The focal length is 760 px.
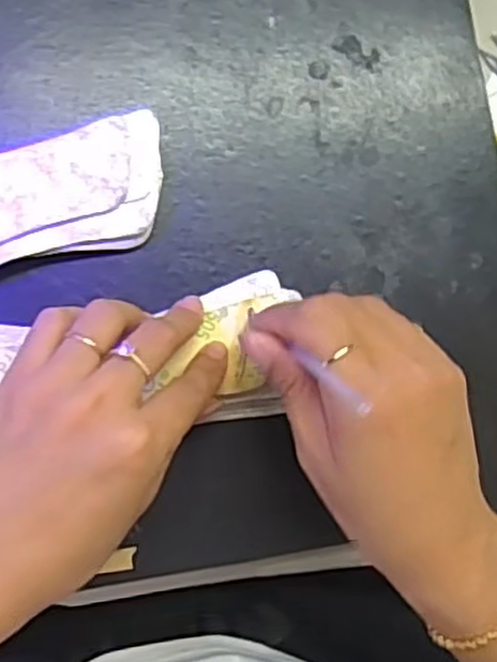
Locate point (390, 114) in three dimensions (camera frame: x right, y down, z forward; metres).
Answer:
(0.075, -0.115, 0.396)

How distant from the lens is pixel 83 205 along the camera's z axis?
13.93 inches

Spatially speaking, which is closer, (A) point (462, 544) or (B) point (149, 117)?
(A) point (462, 544)

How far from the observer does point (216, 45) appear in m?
0.381

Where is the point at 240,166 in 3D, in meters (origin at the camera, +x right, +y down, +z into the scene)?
(-0.004, -0.084, 0.384)

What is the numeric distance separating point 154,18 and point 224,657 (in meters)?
0.316

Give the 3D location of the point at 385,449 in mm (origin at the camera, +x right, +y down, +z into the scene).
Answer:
(51, 44, 287)

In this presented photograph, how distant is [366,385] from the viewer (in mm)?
283

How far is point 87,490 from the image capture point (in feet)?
0.924

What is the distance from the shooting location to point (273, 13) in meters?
0.385

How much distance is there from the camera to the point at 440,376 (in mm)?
301

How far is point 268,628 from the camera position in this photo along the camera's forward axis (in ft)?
1.353

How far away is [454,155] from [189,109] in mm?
143

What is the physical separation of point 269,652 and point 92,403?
192 mm

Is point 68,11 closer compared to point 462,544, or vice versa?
point 462,544

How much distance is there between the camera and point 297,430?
308mm

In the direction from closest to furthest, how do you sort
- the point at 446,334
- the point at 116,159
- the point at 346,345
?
the point at 346,345, the point at 116,159, the point at 446,334

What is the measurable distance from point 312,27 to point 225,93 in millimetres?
59

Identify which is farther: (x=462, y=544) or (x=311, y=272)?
(x=311, y=272)

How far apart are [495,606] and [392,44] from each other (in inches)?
10.85

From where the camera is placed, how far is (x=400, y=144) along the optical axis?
396 mm

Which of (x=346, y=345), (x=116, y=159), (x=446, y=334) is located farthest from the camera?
(x=446, y=334)

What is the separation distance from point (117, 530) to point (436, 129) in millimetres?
260
